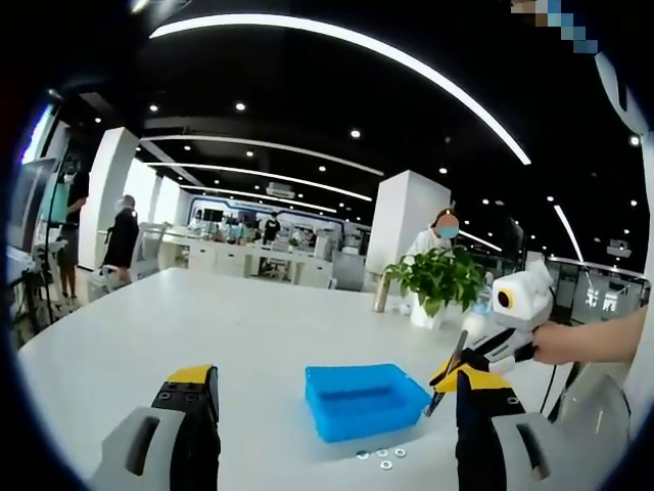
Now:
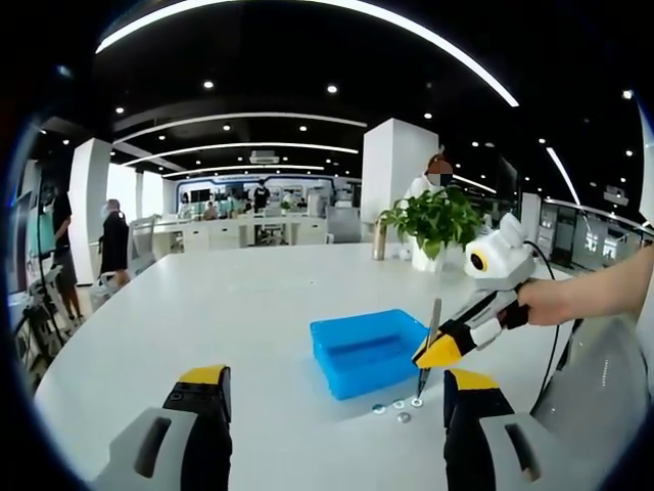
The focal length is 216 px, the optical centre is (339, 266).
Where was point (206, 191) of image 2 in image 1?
[219, 213]
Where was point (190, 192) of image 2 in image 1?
[204, 210]
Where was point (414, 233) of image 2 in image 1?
[416, 289]
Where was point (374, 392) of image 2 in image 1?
[360, 438]
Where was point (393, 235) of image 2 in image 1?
[396, 289]
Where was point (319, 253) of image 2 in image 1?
[321, 296]
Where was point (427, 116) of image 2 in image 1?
[442, 170]
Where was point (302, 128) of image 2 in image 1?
[321, 168]
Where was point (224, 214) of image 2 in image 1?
[232, 239]
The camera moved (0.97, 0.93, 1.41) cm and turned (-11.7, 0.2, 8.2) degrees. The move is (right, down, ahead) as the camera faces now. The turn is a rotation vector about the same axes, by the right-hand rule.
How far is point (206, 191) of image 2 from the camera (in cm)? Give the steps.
Same point in image 1: (219, 213)
Lens distortion: too large to triangulate
Depth ≈ 393.8 cm
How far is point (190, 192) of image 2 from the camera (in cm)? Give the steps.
Same point in image 1: (204, 210)
Lens distortion: too large to triangulate
Depth ≈ 382.1 cm
